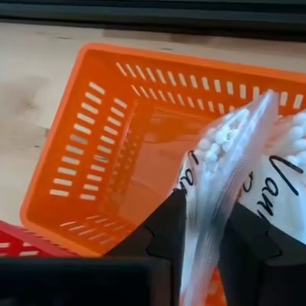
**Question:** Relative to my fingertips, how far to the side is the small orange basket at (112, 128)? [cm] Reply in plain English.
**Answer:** I need to move sideways to line up with the small orange basket at (112, 128), and the move is 5.2 cm left.

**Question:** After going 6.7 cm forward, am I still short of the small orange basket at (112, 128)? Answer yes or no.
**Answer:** Yes

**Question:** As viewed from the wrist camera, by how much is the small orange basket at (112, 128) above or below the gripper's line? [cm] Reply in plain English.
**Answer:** In gripper coordinates, the vertical delta from the gripper's pointing axis to the small orange basket at (112, 128) is 0.5 cm up.

